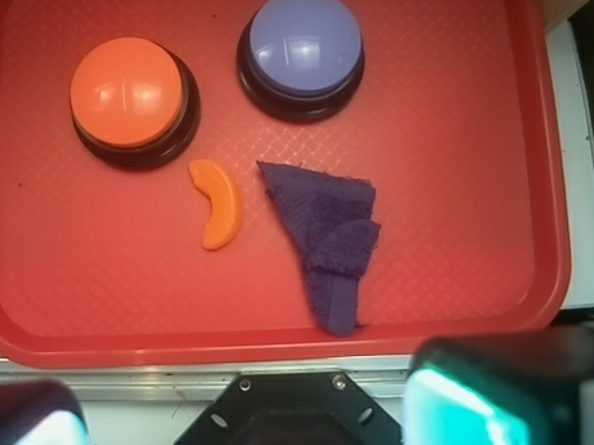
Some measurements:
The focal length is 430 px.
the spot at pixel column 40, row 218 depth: 267 mm.
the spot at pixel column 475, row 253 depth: 303 mm.
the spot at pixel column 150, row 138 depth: 253 mm.
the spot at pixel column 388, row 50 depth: 314 mm.
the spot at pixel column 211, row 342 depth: 264 mm.
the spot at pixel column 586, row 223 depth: 324 mm.
